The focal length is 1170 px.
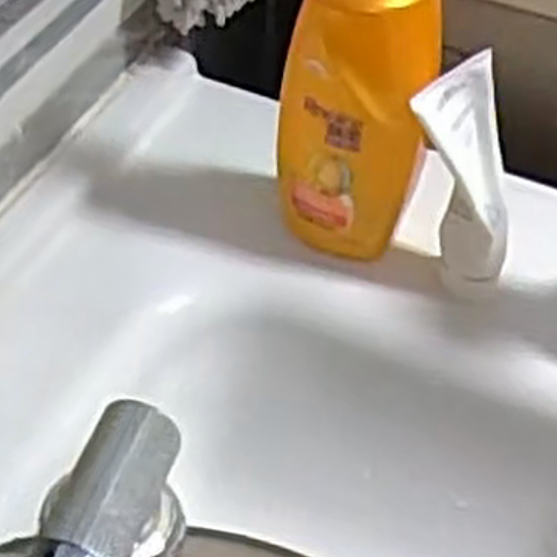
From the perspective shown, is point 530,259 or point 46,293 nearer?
point 46,293

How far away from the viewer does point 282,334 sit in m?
0.76

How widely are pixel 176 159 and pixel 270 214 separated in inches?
3.02

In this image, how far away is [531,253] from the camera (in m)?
0.89

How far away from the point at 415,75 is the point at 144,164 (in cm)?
22.6

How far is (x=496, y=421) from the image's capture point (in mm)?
744

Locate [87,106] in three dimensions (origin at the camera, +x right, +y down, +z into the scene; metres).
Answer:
(-0.135, -0.122, 0.822)

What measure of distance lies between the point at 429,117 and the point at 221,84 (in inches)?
9.14

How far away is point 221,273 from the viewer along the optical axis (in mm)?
768

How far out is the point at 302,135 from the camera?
0.72m

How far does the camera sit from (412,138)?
0.71 m

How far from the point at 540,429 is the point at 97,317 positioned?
279mm

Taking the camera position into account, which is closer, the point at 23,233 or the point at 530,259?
the point at 23,233

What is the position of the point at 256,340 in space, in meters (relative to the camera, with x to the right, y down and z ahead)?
(-0.015, 0.039, 0.763)

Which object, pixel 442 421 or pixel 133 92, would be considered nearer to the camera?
pixel 442 421

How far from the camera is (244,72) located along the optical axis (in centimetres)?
127.7

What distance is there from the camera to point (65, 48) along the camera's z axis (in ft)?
2.50

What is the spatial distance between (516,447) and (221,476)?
18.8cm

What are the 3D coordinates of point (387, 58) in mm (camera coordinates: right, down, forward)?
(63, -126, 670)

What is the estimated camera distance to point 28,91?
2.395ft

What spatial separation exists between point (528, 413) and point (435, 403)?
5.6 centimetres
